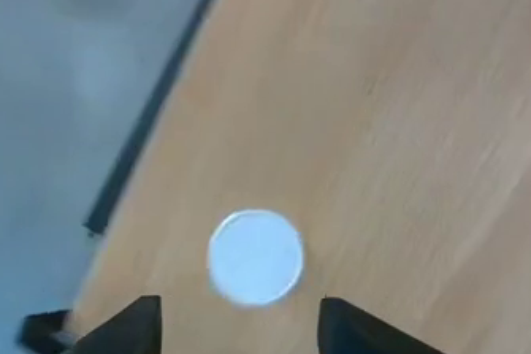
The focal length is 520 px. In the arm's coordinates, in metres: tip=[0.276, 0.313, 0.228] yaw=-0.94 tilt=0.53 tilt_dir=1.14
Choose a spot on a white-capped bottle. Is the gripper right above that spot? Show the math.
White-capped bottle: pixel (257, 254)
Where the gripper would land: (295, 308)
Gap right in the picture ≈ -0.014 m
Gap up in the picture ≈ 0.020 m
Picture right, in the arm's axes = (cos(yaw), sin(yaw)) = (cos(-0.94), sin(-0.94)) = (0.590, -0.808)
Picture up, in the arm's axes = (-sin(yaw), cos(yaw)) = (0.808, 0.590)
Move = gap right × picture right + gap up × picture up = -0.014 × (0.590, -0.808) + 0.020 × (0.808, 0.590) = (0.008, 0.023) m
New position = tip + move = (0.276, 0.313) + (0.008, 0.023) = (0.284, 0.336) m
Distance to move = √(0.008² + 0.023²) = 0.024 m
Lined up (within 0.02 m)? 0.024 ≥ 0.02, so no
